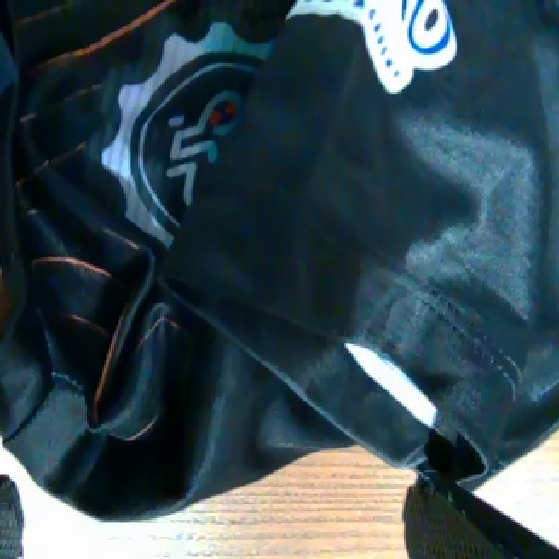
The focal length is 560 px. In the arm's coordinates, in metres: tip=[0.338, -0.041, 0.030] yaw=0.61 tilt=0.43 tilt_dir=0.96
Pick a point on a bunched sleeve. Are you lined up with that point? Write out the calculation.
Bunched sleeve: pixel (92, 401)
Going straight down, the gripper lands at: (170, 445)
Error right in the picture ≈ -0.015 m
Error up in the picture ≈ 0.010 m
Picture right, in the arm's axes = (cos(yaw), sin(yaw)) = (cos(0.61), sin(0.61)) = (0.820, 0.573)
Picture up, in the arm's axes = (-sin(yaw), cos(yaw)) = (-0.573, 0.820)
Move = error right × picture right + error up × picture up = -0.015 × (0.820, 0.573) + 0.010 × (-0.573, 0.820) = (-0.018, 0.000) m
Goal = tip + move = (0.338, -0.041) + (-0.018, 0.000) = (0.320, -0.041) m
Distance to move = √((-0.018)² + 0.000²) = 0.018 m
Lined up (within 0.02 m)? 0.018 < 0.02, so yes
